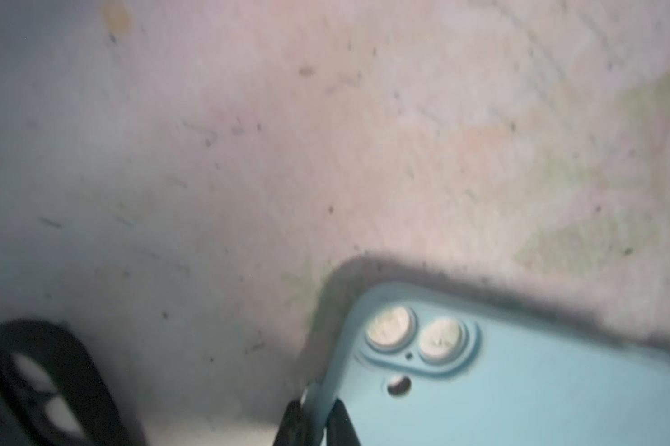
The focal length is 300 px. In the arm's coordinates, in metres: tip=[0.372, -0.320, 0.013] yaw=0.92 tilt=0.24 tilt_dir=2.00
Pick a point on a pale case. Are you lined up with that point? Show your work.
Pale case: pixel (525, 415)
Where the gripper would land: (309, 412)
Offset right in the image ≈ 0.074 m
Offset up in the image ≈ -0.008 m
Image right, in the arm's axes = (cos(yaw), sin(yaw)) = (cos(0.92), sin(0.92)) = (0.606, 0.796)
Image up, in the arm's axes = (-sin(yaw), cos(yaw)) = (-0.796, 0.606)
Move = offset right · image right + offset up · image up = 0.074 · (0.606, 0.796) + (-0.008) · (-0.796, 0.606) = (0.051, 0.054) m
Goal = tip + move = (0.372, -0.320) + (0.051, 0.054) = (0.423, -0.266) m
Length of the move = √(0.051² + 0.054²) = 0.074 m
Lined up (within 0.02 m)? 0.074 ≥ 0.02, so no
